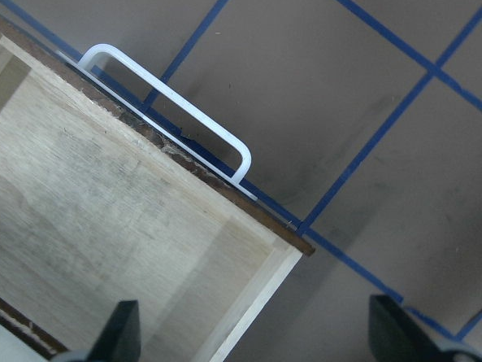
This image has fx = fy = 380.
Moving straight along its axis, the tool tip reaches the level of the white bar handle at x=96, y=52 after 0.162 m.
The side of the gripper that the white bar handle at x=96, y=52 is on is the left.
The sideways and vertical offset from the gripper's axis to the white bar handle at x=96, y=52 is 0.118 m left and 0.136 m up.
